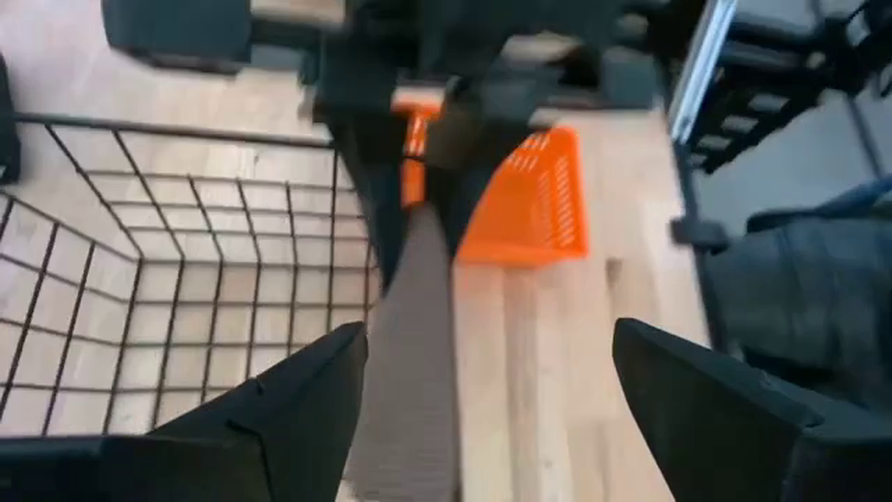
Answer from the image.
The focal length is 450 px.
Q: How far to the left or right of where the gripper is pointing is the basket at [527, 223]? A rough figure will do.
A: right by 5 cm
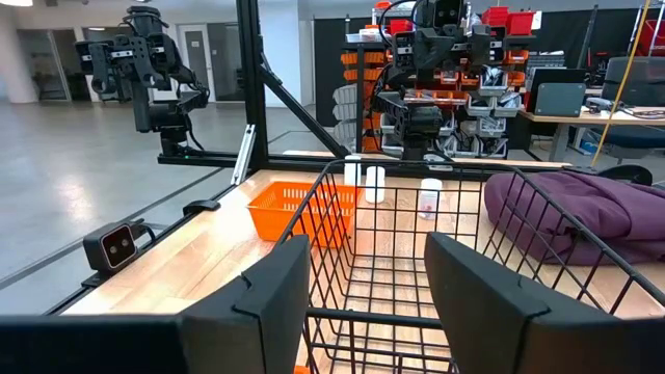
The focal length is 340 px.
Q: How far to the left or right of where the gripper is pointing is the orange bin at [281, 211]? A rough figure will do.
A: left by 8 cm
